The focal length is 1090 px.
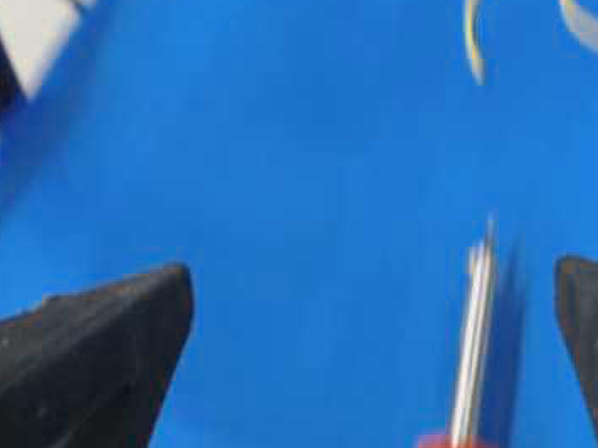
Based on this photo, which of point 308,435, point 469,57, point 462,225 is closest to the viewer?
point 308,435

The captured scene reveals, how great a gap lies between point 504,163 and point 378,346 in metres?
0.088

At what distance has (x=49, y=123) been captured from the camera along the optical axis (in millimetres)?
432

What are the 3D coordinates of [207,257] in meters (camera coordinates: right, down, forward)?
(-0.032, 0.012, 0.383)

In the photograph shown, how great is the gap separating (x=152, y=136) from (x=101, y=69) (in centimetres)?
4.6

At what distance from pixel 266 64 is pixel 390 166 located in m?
0.076

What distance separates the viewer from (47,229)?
1.311 ft

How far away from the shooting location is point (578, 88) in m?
0.408

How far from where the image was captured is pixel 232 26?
454mm

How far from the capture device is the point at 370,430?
0.332m

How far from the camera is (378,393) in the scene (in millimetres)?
340

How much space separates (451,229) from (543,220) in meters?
0.032

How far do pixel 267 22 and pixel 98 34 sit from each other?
7.1cm

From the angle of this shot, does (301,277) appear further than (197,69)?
No

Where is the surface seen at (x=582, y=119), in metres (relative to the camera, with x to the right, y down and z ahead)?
(0.105, -0.039, 0.399)

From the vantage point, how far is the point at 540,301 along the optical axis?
0.353 meters

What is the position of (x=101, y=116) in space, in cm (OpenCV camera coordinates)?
(-7.6, -4.2, 43.1)

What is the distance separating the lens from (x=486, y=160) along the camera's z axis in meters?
0.392

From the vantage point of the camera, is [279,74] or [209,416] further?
[279,74]

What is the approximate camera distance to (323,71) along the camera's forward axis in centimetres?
43.0

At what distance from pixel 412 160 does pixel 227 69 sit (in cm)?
9.0

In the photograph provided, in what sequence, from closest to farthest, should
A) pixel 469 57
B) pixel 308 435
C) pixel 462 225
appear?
1. pixel 308 435
2. pixel 462 225
3. pixel 469 57

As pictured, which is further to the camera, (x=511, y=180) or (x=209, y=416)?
(x=511, y=180)
